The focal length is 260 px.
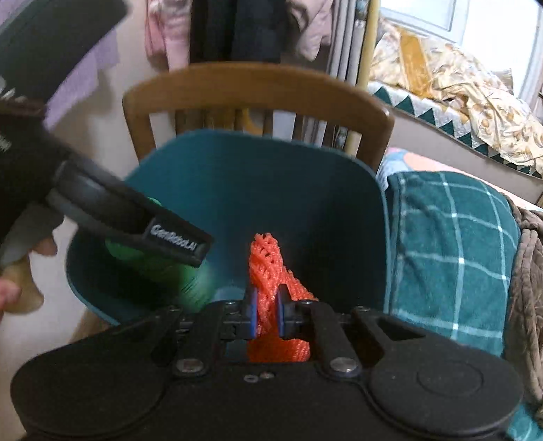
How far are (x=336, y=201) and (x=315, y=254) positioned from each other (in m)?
0.088

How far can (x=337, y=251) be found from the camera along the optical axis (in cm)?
28.1

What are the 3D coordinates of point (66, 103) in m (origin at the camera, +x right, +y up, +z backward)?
(-0.432, 0.252, -0.378)

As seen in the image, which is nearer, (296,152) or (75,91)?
(296,152)

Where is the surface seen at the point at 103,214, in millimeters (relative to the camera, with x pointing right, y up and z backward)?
(-74, 3, -97)

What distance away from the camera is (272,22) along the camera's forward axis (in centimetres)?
62.6

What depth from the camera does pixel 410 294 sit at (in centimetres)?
32.2

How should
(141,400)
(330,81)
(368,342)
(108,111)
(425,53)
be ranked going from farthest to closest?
(425,53) > (108,111) > (330,81) > (368,342) > (141,400)

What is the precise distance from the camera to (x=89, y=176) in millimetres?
90

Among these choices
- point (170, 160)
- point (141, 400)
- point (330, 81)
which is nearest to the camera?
point (141, 400)

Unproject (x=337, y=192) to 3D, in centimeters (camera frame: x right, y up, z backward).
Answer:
(7.1, 3.0, -27.1)

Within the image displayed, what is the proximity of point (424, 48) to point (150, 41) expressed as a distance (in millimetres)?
1467

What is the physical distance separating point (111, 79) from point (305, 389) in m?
0.960

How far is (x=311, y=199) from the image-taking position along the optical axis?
0.968 ft

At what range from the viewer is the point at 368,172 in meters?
0.229

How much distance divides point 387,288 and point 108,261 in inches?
8.36

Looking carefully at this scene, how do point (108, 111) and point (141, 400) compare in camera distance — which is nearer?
point (141, 400)

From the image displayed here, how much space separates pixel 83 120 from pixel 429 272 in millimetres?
936

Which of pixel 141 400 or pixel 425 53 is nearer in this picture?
pixel 141 400

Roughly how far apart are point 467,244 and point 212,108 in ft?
1.583

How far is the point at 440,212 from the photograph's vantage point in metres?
0.385

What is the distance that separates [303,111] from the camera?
380 millimetres

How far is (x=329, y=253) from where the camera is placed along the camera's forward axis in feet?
0.991
